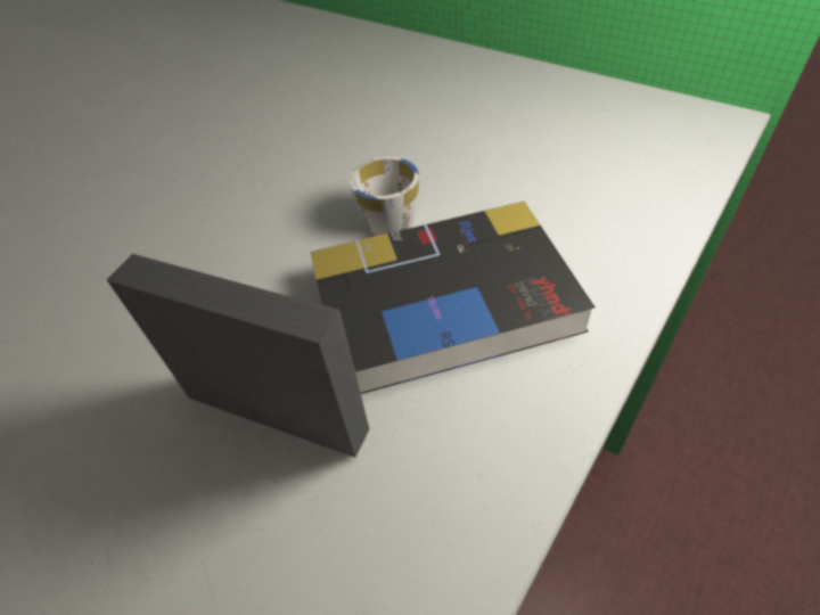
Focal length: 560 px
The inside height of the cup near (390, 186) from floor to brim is 55 mm.
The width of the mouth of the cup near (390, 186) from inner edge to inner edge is 61 mm.
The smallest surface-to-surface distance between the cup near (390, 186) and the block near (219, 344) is 200 mm.
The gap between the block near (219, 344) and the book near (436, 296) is 18 mm.
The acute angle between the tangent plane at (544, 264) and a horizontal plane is 0°.
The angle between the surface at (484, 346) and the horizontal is 90°.
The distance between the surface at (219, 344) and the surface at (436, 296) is 190 mm.
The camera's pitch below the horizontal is 49°.
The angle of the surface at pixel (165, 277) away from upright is 90°.
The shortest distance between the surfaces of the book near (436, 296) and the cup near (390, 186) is 22 mm.
